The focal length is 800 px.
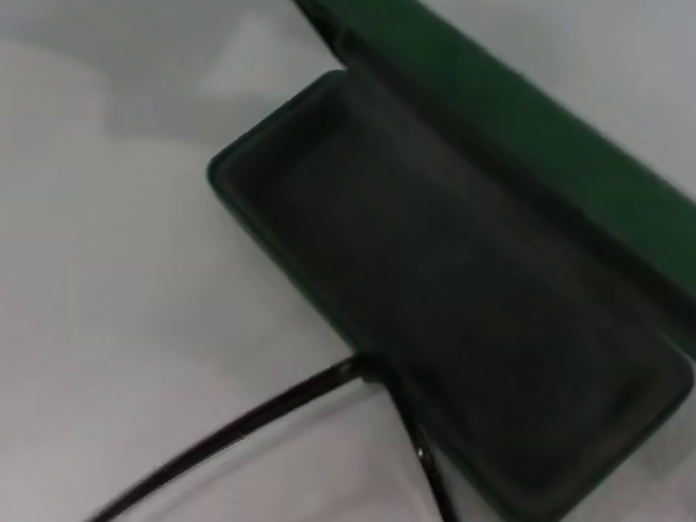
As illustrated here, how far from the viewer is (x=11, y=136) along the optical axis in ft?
1.00

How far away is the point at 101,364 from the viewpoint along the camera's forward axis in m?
0.25

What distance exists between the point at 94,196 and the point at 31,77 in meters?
0.07

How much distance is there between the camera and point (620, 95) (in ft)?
0.91

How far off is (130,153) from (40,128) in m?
0.04

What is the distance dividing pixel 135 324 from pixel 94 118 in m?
0.09

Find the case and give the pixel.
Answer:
[476,308]

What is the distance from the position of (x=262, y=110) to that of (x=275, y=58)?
2.4 cm

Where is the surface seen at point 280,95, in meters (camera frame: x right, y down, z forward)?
(-0.025, -0.061, 0.294)

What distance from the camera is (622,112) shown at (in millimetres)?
273

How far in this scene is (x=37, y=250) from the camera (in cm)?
27.7

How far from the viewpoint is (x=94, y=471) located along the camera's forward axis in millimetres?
238

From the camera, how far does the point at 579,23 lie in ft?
0.96

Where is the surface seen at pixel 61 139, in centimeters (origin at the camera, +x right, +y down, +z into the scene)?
(-10.7, -4.6, 29.9)

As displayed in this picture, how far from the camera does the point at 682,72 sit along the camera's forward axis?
0.910 feet
